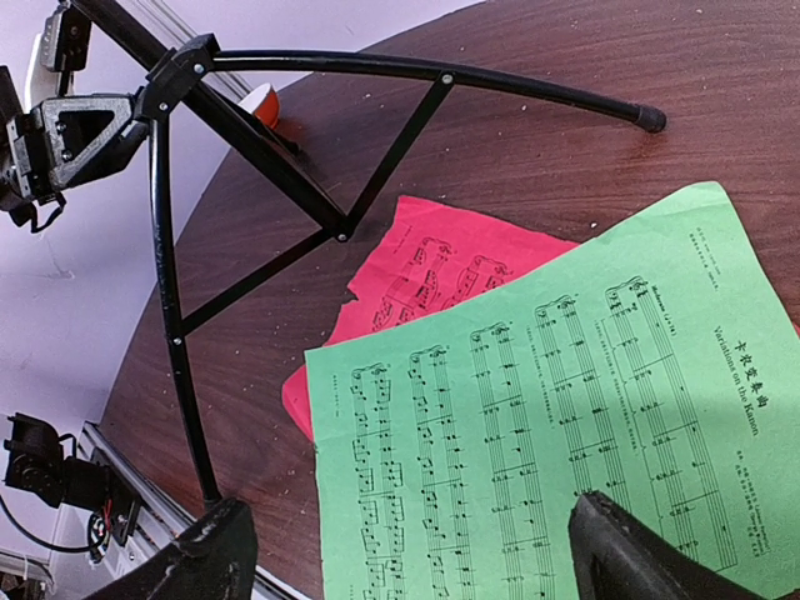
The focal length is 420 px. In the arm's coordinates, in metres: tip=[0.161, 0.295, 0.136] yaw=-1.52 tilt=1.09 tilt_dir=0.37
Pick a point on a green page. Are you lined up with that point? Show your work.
Green page: pixel (629, 371)
Spot straight below the gripper: (543, 527)
Error right in the picture: about 0.056 m
Error up in the picture: about 0.069 m
Picture right, in the arm's axes = (cos(yaw), sin(yaw)) = (cos(-1.52), sin(-1.52)) = (0.051, -0.999)
Picture up, in the arm's axes = (-sin(yaw), cos(yaw)) = (0.999, 0.051)
Move = error right * picture right + error up * picture up = 0.056 * (0.051, -0.999) + 0.069 * (0.999, 0.051) = (0.072, -0.052) m
Target = tip + move = (0.161, 0.295) + (0.072, -0.052) = (0.233, 0.243) m
Distance to move = sqrt(0.072^2 + (-0.052)^2) = 0.089 m
Lined up (within 0.02 m)? 0.089 >= 0.02, so no
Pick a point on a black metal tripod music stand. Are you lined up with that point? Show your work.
Black metal tripod music stand: pixel (176, 71)
Spot straight below the gripper: (543, 527)
Error right in the picture: about -0.106 m
Error up in the picture: about 0.220 m
Picture right, in the arm's axes = (cos(yaw), sin(yaw)) = (cos(-1.52), sin(-1.52)) = (0.051, -0.999)
Picture up, in the arm's axes = (-sin(yaw), cos(yaw)) = (0.999, 0.051)
Move = error right * picture right + error up * picture up = -0.106 * (0.051, -0.999) + 0.220 * (0.999, 0.051) = (0.214, 0.117) m
Target = tip + move = (0.161, 0.295) + (0.214, 0.117) = (0.375, 0.412) m
Distance to move = sqrt(0.214^2 + 0.117^2) = 0.244 m
Lined up (within 0.02 m)? 0.244 >= 0.02, so no
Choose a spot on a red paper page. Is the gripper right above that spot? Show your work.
Red paper page: pixel (443, 255)
Spot straight below the gripper: (543, 527)
Error right in the picture: about -0.043 m
Error up in the picture: about 0.185 m
Picture right, in the arm's axes = (cos(yaw), sin(yaw)) = (cos(-1.52), sin(-1.52)) = (0.051, -0.999)
Picture up, in the arm's axes = (-sin(yaw), cos(yaw)) = (0.999, 0.051)
Move = error right * picture right + error up * picture up = -0.043 * (0.051, -0.999) + 0.185 * (0.999, 0.051) = (0.183, 0.052) m
Target = tip + move = (0.161, 0.295) + (0.183, 0.052) = (0.344, 0.347) m
Distance to move = sqrt(0.183^2 + 0.052^2) = 0.190 m
Lined up (within 0.02 m)? 0.190 >= 0.02, so no
